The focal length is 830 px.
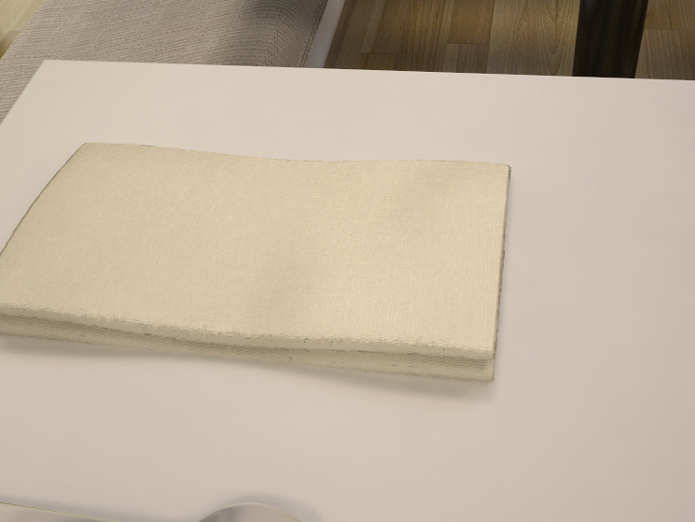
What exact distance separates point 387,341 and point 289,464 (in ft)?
0.24

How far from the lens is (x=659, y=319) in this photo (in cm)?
42

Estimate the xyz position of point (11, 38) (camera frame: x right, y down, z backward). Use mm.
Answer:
(-808, -535, -1985)

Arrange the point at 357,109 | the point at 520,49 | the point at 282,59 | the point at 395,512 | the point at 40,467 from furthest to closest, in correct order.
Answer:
the point at 520,49 > the point at 282,59 > the point at 357,109 > the point at 40,467 > the point at 395,512

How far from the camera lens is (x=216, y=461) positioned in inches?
15.7

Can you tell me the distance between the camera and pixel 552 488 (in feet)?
1.21

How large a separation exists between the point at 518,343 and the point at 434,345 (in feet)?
0.16

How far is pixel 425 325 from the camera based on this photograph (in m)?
0.40

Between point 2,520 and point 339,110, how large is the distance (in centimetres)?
31

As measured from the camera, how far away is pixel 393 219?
451 millimetres

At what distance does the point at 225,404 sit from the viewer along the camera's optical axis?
0.42 m

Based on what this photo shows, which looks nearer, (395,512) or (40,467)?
(395,512)

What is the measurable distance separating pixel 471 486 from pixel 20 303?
248mm

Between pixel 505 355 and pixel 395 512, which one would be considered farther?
pixel 505 355

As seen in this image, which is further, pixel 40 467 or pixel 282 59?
pixel 282 59

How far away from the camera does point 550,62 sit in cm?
171

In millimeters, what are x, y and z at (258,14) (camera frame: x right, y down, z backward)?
(-113, -314, -1040)

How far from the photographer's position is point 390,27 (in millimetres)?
1844

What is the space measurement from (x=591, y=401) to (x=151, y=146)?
0.31 m

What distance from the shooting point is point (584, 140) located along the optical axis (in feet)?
1.63

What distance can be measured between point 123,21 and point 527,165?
33.1 inches

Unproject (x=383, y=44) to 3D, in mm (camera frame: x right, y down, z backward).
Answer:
(81, -481, -1808)

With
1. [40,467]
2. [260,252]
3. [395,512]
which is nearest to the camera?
[395,512]
